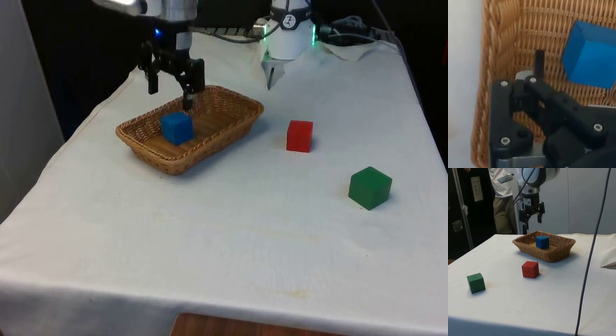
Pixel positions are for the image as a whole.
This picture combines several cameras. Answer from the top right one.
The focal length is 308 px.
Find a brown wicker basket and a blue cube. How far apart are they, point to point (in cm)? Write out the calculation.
Brown wicker basket: at (503, 39), depth ≈ 31.1 cm
Blue cube: at (595, 55), depth ≈ 30.8 cm
Offset across the image ≈ 9.3 cm
Depth offset = 31.1 - 30.8 = 0.3 cm
Straight-line distance = √(offset across the image² + depth offset²) = √(9.3² + 0.3²) = 9.3 cm
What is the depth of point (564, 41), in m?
0.354
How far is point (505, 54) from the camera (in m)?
0.332
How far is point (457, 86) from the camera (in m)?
0.386
